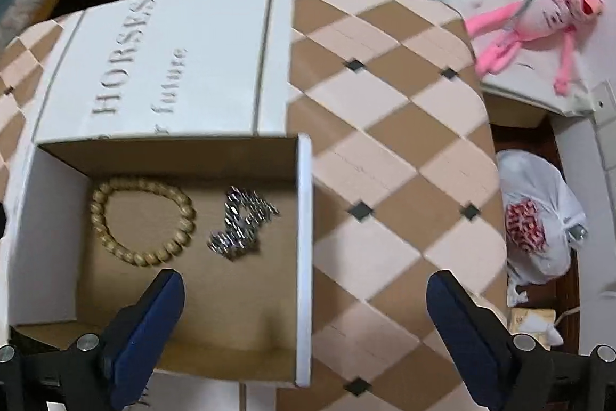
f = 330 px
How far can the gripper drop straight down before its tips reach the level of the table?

About 8.2 centimetres

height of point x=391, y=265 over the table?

About 0.0 centimetres

